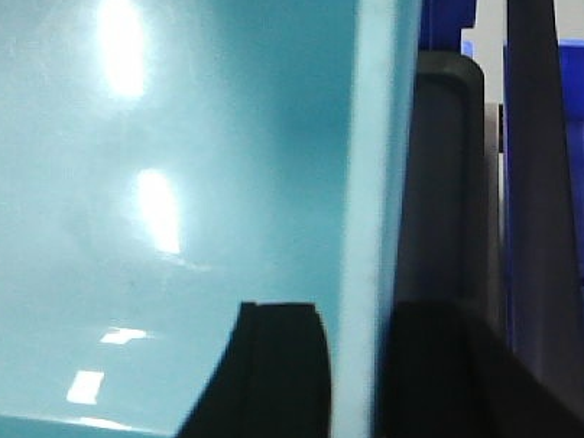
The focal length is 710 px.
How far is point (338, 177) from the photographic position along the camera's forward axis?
0.22 meters

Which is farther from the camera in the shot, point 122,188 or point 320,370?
point 122,188

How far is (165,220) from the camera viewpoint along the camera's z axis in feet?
0.72

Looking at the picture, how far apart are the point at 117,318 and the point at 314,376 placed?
0.14 m

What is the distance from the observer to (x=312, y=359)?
0.309ft

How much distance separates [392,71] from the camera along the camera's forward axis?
10.7cm

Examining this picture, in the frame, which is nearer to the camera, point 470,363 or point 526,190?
point 470,363

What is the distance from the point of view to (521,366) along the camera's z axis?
9.0 cm

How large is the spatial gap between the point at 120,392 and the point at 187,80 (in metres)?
0.10

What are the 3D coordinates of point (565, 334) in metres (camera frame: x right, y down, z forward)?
(0.146, 0.062, 0.379)

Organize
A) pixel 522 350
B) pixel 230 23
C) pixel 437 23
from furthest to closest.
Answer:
1. pixel 437 23
2. pixel 522 350
3. pixel 230 23

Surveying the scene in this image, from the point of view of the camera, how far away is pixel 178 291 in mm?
222

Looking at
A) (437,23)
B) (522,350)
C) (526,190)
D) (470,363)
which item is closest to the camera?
(470,363)

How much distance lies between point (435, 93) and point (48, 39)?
1.166ft

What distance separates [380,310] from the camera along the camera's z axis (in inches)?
3.93

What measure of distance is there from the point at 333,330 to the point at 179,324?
0.05 metres

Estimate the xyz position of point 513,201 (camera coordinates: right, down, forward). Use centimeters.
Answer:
(13.4, -1.0, 42.5)

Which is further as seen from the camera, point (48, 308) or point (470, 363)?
point (48, 308)

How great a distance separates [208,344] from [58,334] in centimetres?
4.5

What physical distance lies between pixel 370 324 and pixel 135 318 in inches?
5.51

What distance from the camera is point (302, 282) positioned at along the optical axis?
22.0cm

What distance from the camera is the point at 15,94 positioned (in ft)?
0.70

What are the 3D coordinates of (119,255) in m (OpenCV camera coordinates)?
(-0.051, 0.010, 0.221)
